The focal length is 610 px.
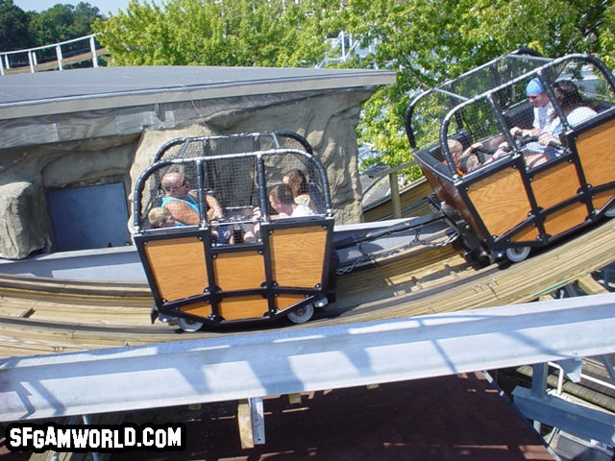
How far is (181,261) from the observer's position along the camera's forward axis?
15.2 feet

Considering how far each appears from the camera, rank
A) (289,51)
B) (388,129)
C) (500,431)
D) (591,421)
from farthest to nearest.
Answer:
(289,51) > (388,129) > (500,431) > (591,421)

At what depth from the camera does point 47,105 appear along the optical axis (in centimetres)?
690

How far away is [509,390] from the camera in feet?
26.7

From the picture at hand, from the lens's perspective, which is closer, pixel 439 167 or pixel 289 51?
pixel 439 167

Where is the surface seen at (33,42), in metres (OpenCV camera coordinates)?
(-28.03, -19.19, 62.34)

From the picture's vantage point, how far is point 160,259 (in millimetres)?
4617

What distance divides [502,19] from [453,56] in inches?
76.7

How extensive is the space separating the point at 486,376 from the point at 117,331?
4449 millimetres

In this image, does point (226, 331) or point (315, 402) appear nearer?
point (226, 331)

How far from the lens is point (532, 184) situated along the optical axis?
4.81 meters

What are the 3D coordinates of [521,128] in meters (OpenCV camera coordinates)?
(1.98, -0.95, 5.65)

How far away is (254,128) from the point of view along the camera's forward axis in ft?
26.2

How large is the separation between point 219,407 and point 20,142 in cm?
379

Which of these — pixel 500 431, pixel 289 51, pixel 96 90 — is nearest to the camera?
pixel 500 431

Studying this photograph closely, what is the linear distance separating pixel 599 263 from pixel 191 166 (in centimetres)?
379

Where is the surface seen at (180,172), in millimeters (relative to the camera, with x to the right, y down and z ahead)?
(-1199, -547, 5746)

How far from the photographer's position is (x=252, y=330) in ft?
16.6

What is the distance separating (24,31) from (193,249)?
6739 centimetres

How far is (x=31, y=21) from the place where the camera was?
63.9 m

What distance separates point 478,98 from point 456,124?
136 centimetres

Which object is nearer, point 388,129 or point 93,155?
point 93,155

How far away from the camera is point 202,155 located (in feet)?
20.1
